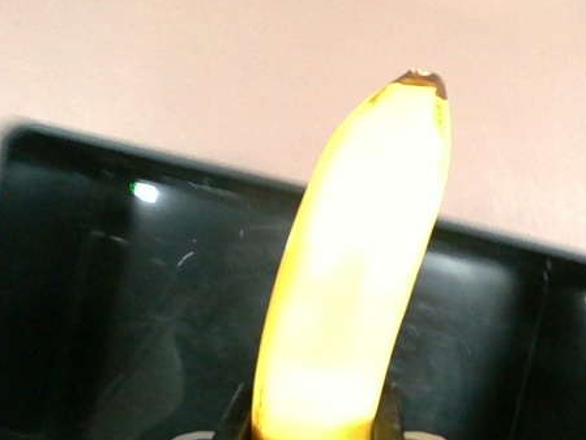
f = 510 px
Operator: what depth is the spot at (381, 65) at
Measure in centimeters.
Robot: I'd estimate 32.5 cm.
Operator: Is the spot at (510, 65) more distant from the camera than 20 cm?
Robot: Yes
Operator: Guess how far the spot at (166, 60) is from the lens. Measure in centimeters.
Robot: About 32.9 cm.
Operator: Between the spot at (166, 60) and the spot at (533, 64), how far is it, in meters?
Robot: Straight line: 0.237 m.
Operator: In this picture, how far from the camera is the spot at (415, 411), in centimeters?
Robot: It's roughly 31.4 cm from the lens.
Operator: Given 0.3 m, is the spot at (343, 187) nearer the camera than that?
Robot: Yes
